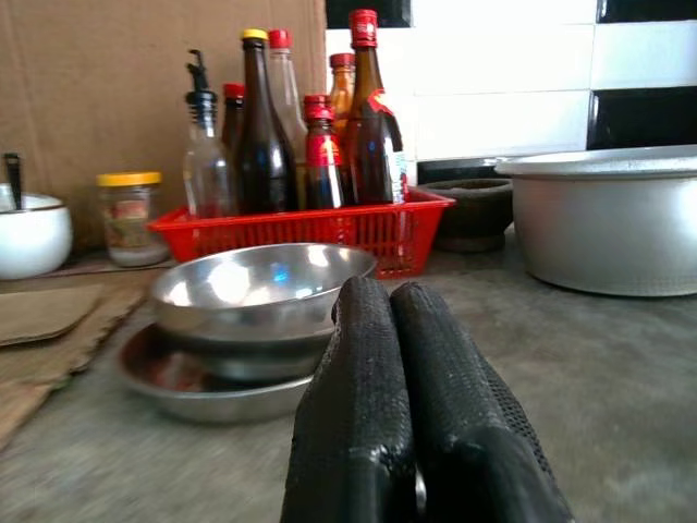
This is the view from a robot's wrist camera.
Tell me the distance between the point at (173, 43) and the point at (64, 498). Give it in mm. Just the number.

564

In terms of distance to the camera, which is greater: the point at (662, 73) or the point at (64, 498)?

point at (662, 73)

Distance between the point at (259, 44) and the point at (662, 73) please
Give it in mm. Just the number.

649

Find the distance between the point at (173, 43) and the camera. Give it in mm. Just the number.

587

